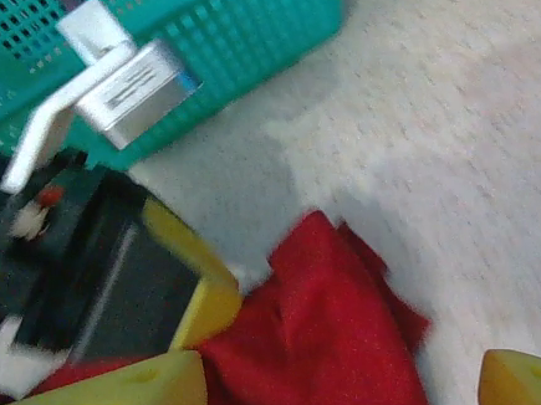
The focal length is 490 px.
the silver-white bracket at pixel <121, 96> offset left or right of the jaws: 0.078 m to the left
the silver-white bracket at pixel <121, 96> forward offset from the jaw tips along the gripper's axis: 0.103 m
